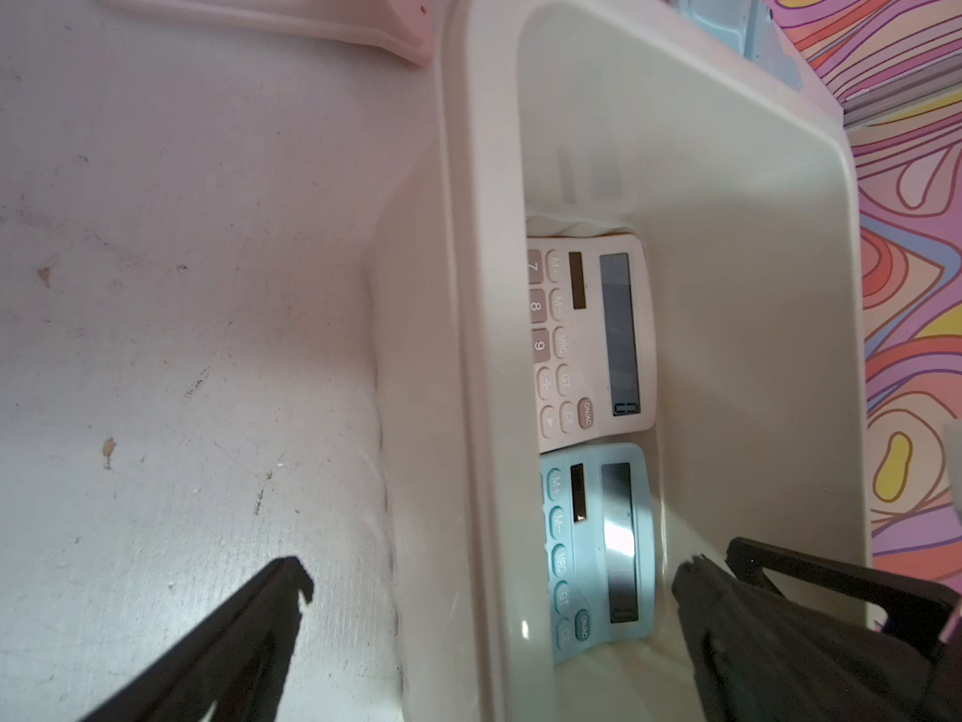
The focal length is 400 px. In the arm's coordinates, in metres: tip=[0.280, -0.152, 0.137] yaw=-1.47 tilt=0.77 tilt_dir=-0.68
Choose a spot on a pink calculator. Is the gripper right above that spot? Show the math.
Pink calculator: at (589, 337)
Where the gripper would land: (345, 477)
Error right in the picture ≈ 0.132 m
Error up in the picture ≈ 0.067 m
Picture right, in the arm's axes = (cos(yaw), sin(yaw)) = (cos(-1.47), sin(-1.47)) = (0.101, -0.995)
Picture up, in the arm's axes = (-sin(yaw), cos(yaw)) = (0.995, 0.101)
Move = error right × picture right + error up × picture up = 0.132 × (0.101, -0.995) + 0.067 × (0.995, 0.101) = (0.080, -0.125) m
New position = tip + move = (0.280, -0.152) + (0.080, -0.125) = (0.360, -0.277) m
Distance to move = √(0.080² + (-0.125)²) = 0.148 m
Lined up (within 0.02 m)? 0.148 ≥ 0.02, so no
